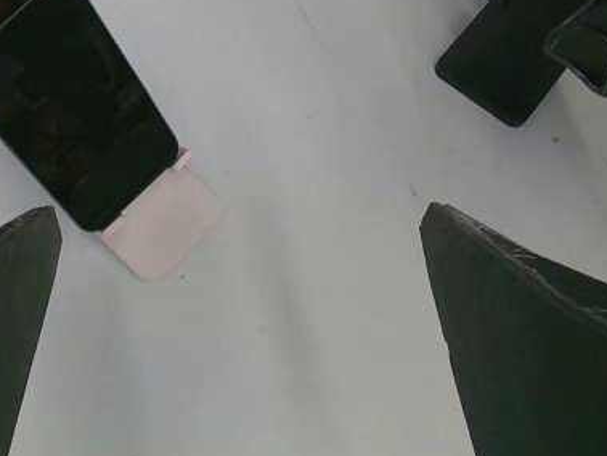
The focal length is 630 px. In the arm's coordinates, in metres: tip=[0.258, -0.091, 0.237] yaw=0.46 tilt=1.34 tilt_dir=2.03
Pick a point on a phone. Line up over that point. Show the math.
Phone: at (40, 74)
Where the gripper would land: (245, 345)
Error right in the picture ≈ -0.091 m
Error up in the picture ≈ 0.100 m
Picture right, in the arm's axes = (cos(yaw), sin(yaw)) = (cos(0.46), sin(0.46)) = (0.896, 0.444)
Picture up, in the arm's axes = (-sin(yaw), cos(yaw)) = (-0.444, 0.896)
Move = error right × picture right + error up × picture up = -0.091 × (0.896, 0.444) + 0.100 × (-0.444, 0.896) = (-0.126, 0.049) m
New position = tip + move = (0.258, -0.091) + (-0.126, 0.049) = (0.132, -0.042) m
Distance to move = √((-0.126)² + 0.049²) = 0.135 m
Lined up to begin with (within 0.02 m)? 0.135 ≥ 0.02, so no
